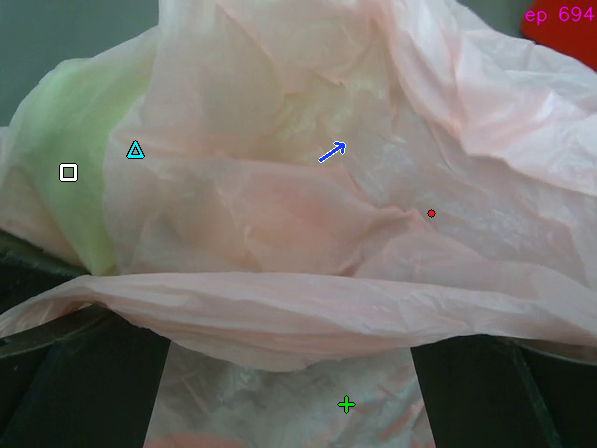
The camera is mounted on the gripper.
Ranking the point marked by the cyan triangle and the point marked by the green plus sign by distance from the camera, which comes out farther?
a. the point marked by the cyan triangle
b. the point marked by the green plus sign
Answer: b.
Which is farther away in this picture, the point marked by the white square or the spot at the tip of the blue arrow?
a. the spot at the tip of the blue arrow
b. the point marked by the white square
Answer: a.
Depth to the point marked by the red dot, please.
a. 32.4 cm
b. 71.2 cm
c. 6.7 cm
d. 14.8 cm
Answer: d.
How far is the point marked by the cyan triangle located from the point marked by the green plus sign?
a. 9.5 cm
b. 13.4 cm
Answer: b.
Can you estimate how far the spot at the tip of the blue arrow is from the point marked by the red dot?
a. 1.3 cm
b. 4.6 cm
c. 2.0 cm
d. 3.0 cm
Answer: b.
